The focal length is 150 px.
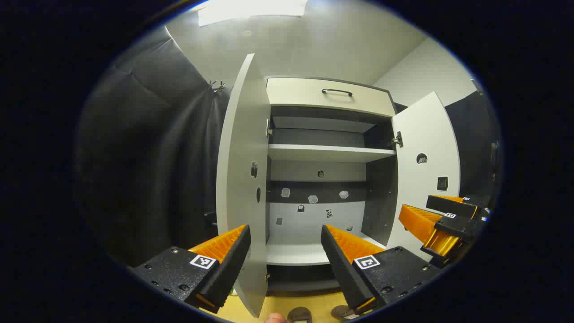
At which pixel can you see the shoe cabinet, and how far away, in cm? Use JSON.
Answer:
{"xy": [329, 152], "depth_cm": 49.2}

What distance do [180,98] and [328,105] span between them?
66.4 centimetres

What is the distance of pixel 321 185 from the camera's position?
0.719 m

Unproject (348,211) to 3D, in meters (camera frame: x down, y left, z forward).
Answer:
(0.294, -0.338, 0.705)

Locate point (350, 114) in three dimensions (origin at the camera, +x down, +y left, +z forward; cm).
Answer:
(-23.6, -25.9, 51.8)

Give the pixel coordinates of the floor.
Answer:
[291,303]

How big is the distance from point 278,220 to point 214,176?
0.464 metres

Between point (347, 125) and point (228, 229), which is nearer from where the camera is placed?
point (228, 229)

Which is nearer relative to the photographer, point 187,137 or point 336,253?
point 336,253

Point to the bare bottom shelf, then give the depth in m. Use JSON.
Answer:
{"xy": [291, 253], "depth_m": 0.477}

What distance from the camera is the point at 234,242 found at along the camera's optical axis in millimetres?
104

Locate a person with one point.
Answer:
(274, 318)

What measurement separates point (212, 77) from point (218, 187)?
1.326 meters

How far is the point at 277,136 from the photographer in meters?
0.743

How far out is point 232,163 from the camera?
7.03 inches

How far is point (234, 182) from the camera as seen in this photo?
18.8cm

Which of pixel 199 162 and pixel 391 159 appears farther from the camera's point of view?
pixel 199 162

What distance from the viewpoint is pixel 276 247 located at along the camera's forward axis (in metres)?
0.532

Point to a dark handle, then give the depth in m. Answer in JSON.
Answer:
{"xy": [336, 92], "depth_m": 0.486}

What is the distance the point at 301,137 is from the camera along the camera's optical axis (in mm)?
747

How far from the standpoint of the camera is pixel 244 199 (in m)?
0.228

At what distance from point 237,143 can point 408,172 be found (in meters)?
0.538
